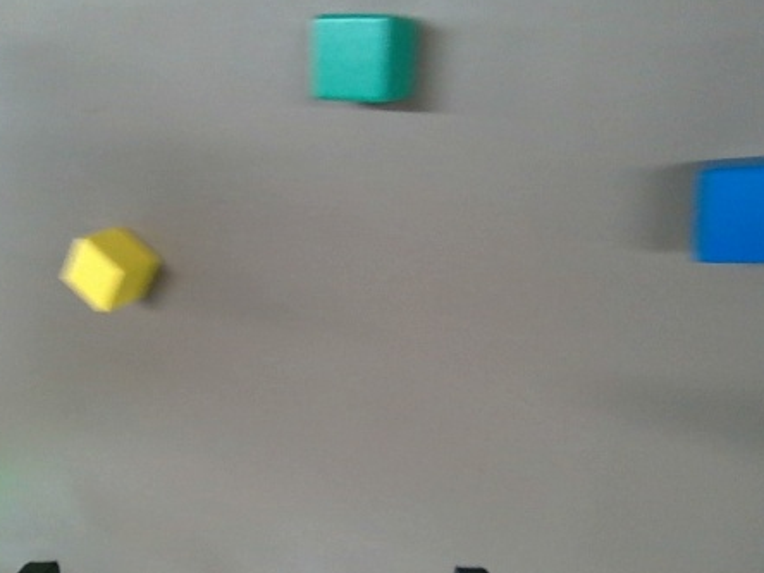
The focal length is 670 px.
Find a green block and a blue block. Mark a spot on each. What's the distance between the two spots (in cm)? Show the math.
Green block: pixel (363, 52), depth ≈ 39.4 cm
Blue block: pixel (757, 215), depth ≈ 33.5 cm
Gap across the image ≈ 22.3 cm
Depth gap = 39.4 - 33.5 = 5.9 cm
Total distance = √(gap across the image² + depth gap²) = √(22.3² + 5.9²) = 23.1 cm
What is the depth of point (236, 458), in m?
0.636
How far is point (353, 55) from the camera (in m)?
0.397
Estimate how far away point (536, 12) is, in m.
0.392
